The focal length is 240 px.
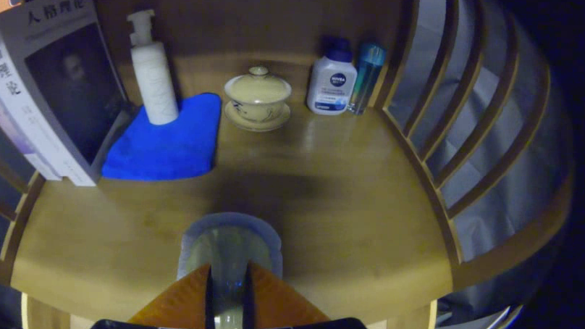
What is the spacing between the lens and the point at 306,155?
0.959ft

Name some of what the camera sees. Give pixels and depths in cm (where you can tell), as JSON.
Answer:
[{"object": "clear glass cup", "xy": [229, 250]}, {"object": "wooden countertop", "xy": [341, 199], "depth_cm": 25.5}, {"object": "lidded tea bowl", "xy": [258, 96], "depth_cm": 26.3}]

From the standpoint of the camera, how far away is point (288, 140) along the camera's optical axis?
305mm

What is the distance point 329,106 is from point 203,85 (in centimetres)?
18.4

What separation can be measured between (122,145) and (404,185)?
35.7cm

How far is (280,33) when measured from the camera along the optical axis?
264mm

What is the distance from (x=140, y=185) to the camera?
222 millimetres

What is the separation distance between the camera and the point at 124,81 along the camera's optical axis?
263 millimetres

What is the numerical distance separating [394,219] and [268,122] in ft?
0.67

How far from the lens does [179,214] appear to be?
21.0 centimetres

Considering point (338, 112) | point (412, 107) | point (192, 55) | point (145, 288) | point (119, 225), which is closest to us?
point (145, 288)

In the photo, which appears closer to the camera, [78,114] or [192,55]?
[78,114]

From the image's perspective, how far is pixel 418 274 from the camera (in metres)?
0.20

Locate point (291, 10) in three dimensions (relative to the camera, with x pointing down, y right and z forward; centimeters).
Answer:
(-22.0, 1.5, 23.8)

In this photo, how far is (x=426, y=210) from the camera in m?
0.26

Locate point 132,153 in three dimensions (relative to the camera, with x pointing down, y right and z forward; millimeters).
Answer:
(-17, -181, 228)

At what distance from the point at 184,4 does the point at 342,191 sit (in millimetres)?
314

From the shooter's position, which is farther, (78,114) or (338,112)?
(338,112)
